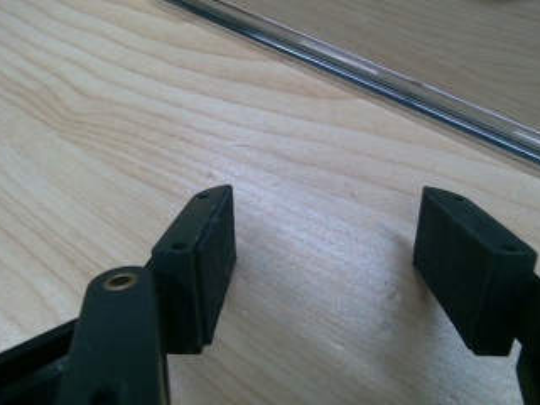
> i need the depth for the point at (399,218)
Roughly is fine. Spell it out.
one hundred fifteen millimetres
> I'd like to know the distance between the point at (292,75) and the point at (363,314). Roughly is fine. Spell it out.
ninety-seven millimetres
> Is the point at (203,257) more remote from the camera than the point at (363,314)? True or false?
false
